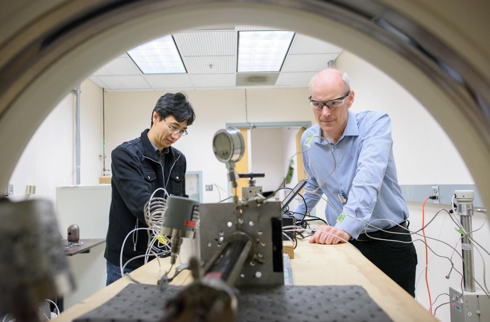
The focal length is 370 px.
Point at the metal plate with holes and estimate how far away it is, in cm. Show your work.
Position in the image: (251, 227)
Endpoints: (201, 204), (283, 278)
Size in the image = √((283 - 201)² + (278 - 204)²) = 110 px
Real size ≈ 39.9 cm
Distance = focal length × real size / size in the image = 370 × 39.9 / 110 = 134.2 cm
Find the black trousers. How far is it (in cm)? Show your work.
Position in the image: (392, 258)
Endpoints: (363, 234), (414, 277)
Size in the image = √((414 - 363)² + (277 - 234)²) = 67 px
Real size ≈ 39.7 cm
Distance = focal length × real size / size in the image = 370 × 39.7 / 67 = 219.2 cm
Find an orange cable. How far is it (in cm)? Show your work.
Position in the image: (426, 253)
Endpoints: (424, 200), (430, 313)
Size in the image = √((430 - 424)² + (313 - 200)²) = 113 px
Real size ≈ 100.0 cm
Distance = focal length × real size / size in the image = 370 × 100.0 / 113 = 327.4 cm
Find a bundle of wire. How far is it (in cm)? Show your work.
Position in the image: (152, 232)
Endpoints: (138, 283), (162, 188)
Size in the image = √((162 - 138)² + (283 - 188)²) = 98 px
Real size ≈ 45.6 cm
Distance = focal length × real size / size in the image = 370 × 45.6 / 98 = 172.2 cm
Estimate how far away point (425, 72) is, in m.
0.933
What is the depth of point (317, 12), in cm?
94.7
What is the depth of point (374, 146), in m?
2.176
